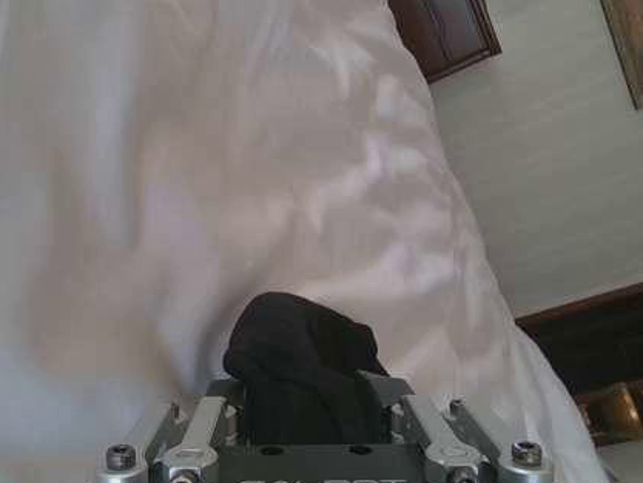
**Is the spot at <617, 239> more than 2000 millimetres from where the picture was taken? Return JSON.**
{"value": true}

**How much distance separates the camera from the spot at <31, 227>, in millimeters? Return JSON.**
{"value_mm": 148}

**How far from the camera would you say the spot at <360, 310> is, in millimeters? Return JSON.**
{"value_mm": 387}

